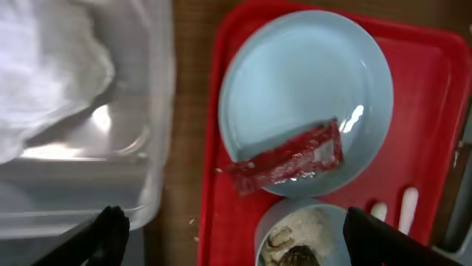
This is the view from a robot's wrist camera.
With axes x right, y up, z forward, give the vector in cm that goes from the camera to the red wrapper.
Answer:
(5.0, -2.5, 23.4)
